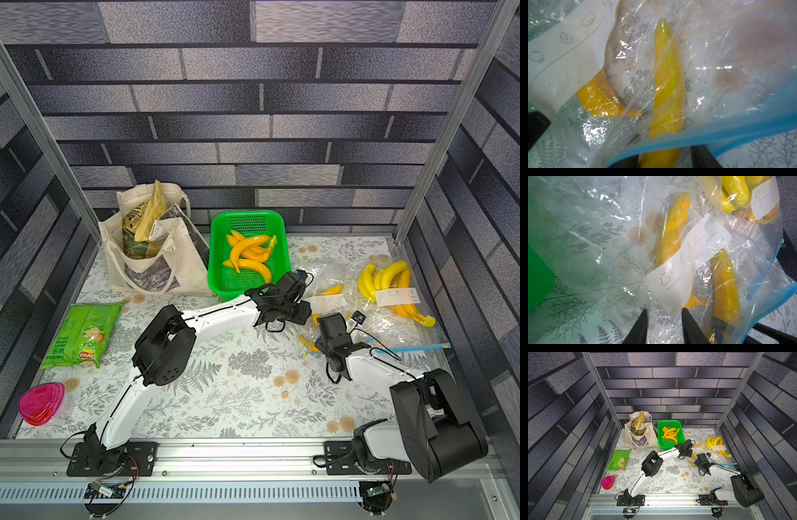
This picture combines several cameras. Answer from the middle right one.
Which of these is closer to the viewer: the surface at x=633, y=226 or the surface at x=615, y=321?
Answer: The surface at x=615, y=321
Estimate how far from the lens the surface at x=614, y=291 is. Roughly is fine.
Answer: 12cm
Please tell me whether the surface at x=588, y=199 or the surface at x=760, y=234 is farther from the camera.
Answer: The surface at x=760, y=234
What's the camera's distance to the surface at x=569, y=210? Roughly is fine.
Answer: 12cm
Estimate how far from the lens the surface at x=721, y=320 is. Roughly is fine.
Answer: 16cm
